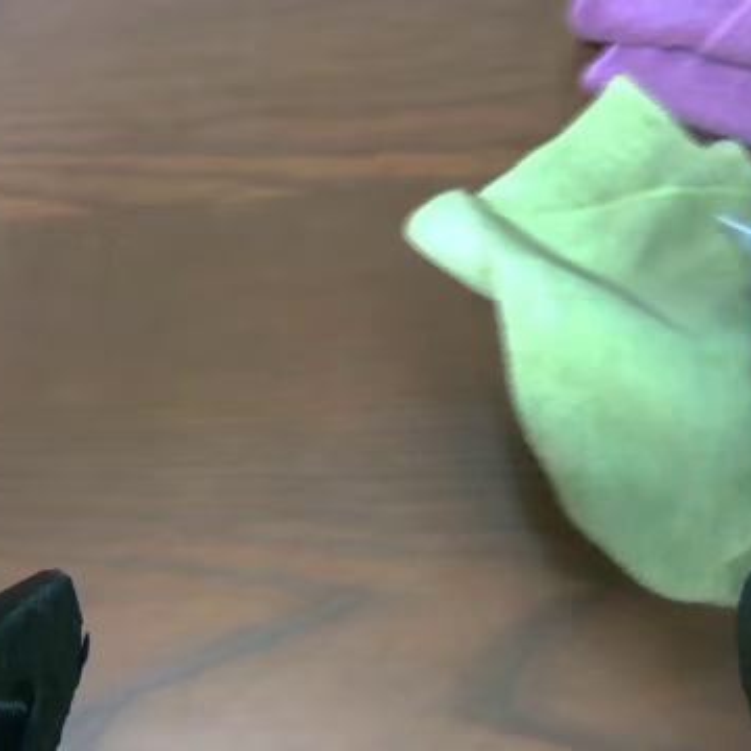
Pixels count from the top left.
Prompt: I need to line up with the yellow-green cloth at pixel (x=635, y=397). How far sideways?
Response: Right 69 mm.

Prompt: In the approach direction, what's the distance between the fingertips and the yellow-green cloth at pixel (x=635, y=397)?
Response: 108 mm.

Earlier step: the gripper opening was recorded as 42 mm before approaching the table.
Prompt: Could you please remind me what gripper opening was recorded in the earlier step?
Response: It was 42 mm.

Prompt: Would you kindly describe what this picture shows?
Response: A light green cloth and some purple fabric lie on a brown wood-grain surface, with dark gripper parts visible at the lower edges.

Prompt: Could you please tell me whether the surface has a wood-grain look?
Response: Yes, it does.

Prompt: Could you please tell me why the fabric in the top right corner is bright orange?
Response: The fabric in the top right corner is actually purple, not orange.

